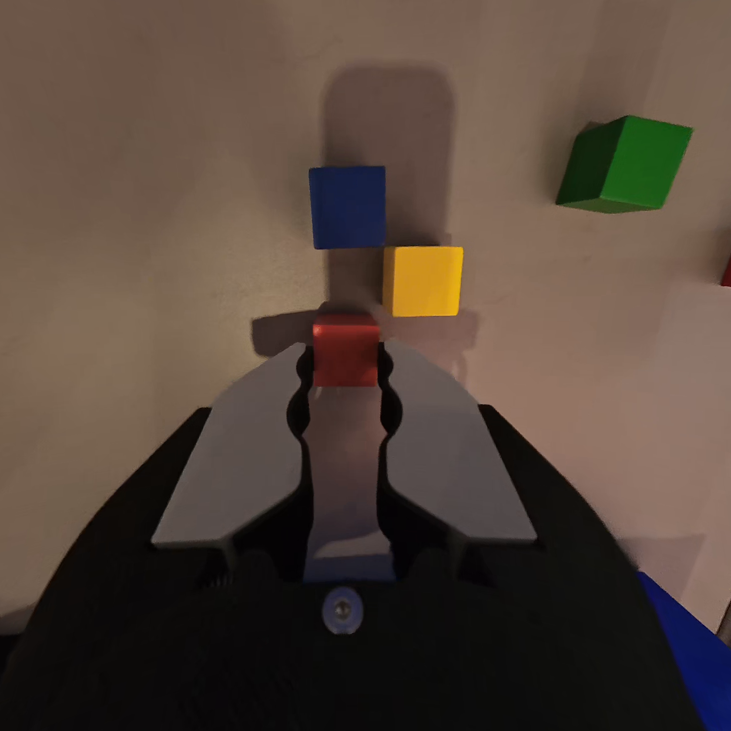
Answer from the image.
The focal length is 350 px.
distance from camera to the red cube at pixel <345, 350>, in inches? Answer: Around 5.2 in
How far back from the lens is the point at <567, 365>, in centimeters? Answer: Around 17.7 cm
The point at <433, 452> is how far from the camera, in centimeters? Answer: Around 8.2 cm
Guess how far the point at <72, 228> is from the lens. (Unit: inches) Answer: Around 5.2 in
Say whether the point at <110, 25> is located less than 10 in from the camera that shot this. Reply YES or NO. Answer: YES
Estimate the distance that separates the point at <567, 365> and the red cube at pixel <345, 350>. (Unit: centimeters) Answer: Around 11.5 cm
